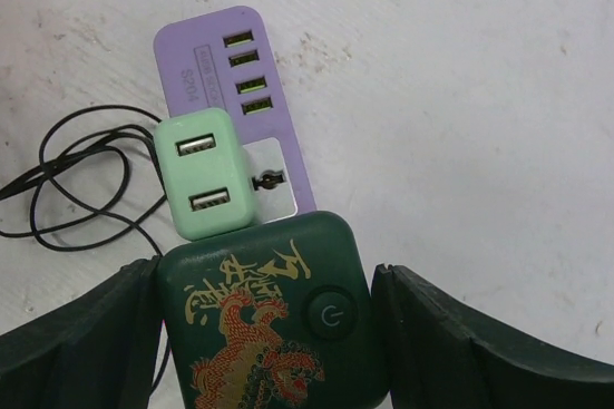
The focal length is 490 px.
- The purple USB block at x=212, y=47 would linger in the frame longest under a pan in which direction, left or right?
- Left
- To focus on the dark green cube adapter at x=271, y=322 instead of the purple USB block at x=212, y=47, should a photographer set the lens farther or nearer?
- Nearer
